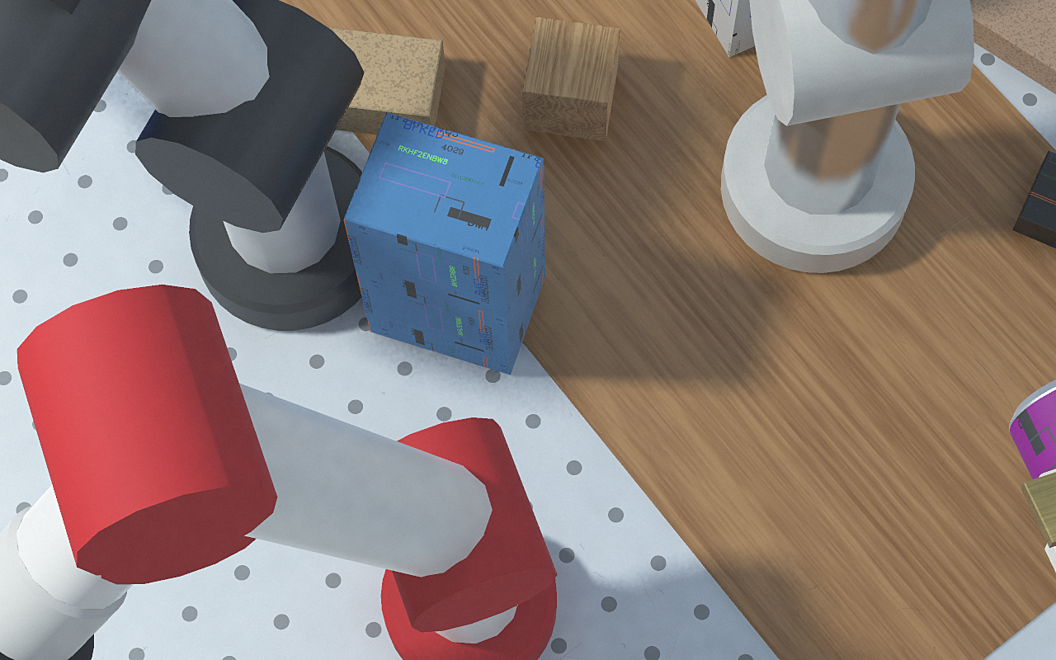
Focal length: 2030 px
Operator: depth of the cube near (570,78)
Robot: 119.7 centimetres.
Operator: Tell me if the spot at (748,141) is nearer to the camera than 200 centimetres. True or false?
Robot: True.
Operator: what depth is the box near (449,242) at
Robot: 103.9 centimetres.
Operator: How far is the spot at (999,20) from where the picture was taken?
Robot: 123.7 centimetres.
Operator: What's the range from the camera to the spot at (808,235)?
Robot: 117.6 centimetres.
Operator: Which one is more in the foreground, the spot at (304,1) or the spot at (343,456)?
Robot: The spot at (343,456).
Operator: At what distance from the camera does the spot at (810,273) appear?
Robot: 120.5 centimetres.
Operator: Give me the depth of the spot at (793,125).
Robot: 110.5 centimetres.
